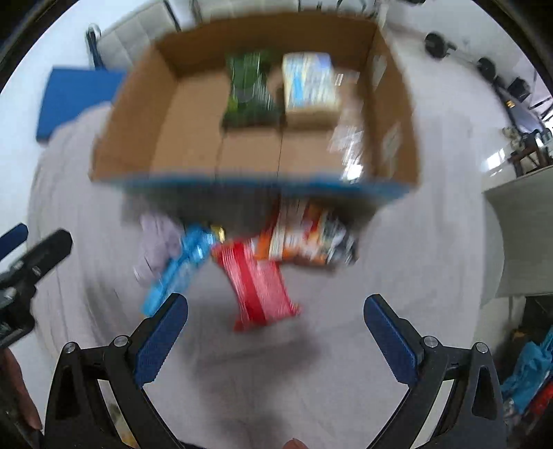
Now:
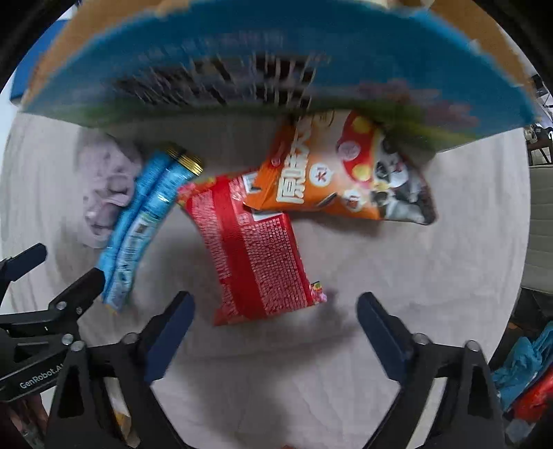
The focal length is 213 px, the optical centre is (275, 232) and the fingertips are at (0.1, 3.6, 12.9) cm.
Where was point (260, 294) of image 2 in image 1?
[262, 309]
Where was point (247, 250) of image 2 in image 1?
[254, 282]
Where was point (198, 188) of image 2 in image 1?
[224, 246]
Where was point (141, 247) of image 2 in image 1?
[185, 283]
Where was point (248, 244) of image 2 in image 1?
[254, 279]
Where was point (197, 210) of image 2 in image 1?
[223, 259]
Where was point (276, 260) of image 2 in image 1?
[270, 289]
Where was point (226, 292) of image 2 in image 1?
[242, 308]
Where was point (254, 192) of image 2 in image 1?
[257, 250]
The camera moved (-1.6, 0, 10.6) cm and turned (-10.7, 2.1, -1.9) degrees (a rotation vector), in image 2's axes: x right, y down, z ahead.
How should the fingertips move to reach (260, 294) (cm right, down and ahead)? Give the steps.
Same point in image 1: (262, 309)
Lens distortion: too large to triangulate
Depth by eye: about 14.3 cm
Right of the camera: about -1.1 cm
Down from the camera: about 4.3 cm
From the fingertips = (right, down, depth) - fingertips = (-1.1, 4.3, 14.3) - (0.1, 3.6, 12.9) = (-1.2, 0.7, 1.4) cm
Would the fingertips close on that exact spot? maybe
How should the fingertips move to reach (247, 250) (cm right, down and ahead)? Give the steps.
Same point in image 1: (254, 282)
Lens distortion: small
Corrected for the turn = (254, 282) rotated by (10.7, -2.1, 1.9) degrees = (246, 241)
Disparity in y = 241 - 250 = -9 px, too small to triangulate
Depth by eye: about 14.3 cm
Right of the camera = (x - centre x) * depth / focal length = (247 - 275) * 14.3 / 213 = -1.9 cm
Down from the camera = (y - centre y) * depth / focal length = (250 - 232) * 14.3 / 213 = 1.2 cm
From the fingertips = (right, down, depth) - fingertips = (-1.9, 1.2, 14.3) - (0.1, 3.6, 12.9) = (-2.0, -2.4, 1.4) cm
Would the fingertips close on that exact spot? no
